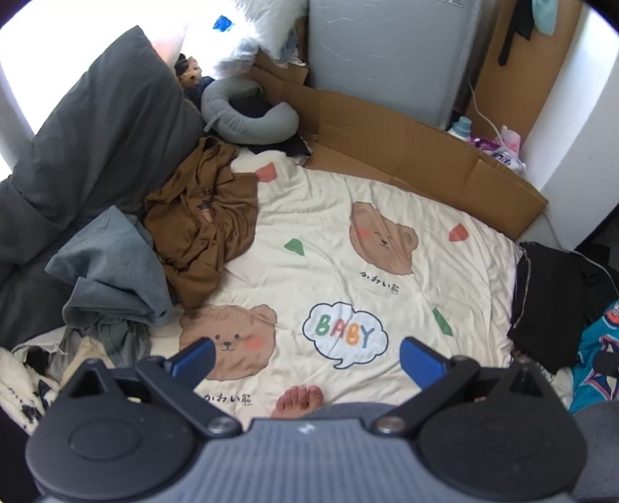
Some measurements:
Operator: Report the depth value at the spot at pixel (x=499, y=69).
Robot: 23.1 inches
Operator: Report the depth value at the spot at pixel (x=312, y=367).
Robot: 21.2 inches
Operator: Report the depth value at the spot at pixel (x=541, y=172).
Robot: 22.5 inches
